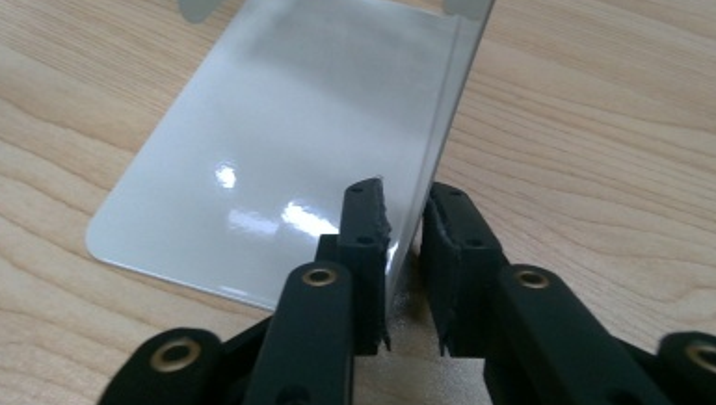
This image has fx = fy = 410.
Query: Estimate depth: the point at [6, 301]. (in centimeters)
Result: 10.3
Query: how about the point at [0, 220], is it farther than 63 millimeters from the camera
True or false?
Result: true
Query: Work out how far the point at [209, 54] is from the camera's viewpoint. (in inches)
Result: 5.9
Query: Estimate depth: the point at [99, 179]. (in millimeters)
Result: 122
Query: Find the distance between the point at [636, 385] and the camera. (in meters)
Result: 0.046
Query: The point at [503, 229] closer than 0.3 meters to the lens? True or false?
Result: true
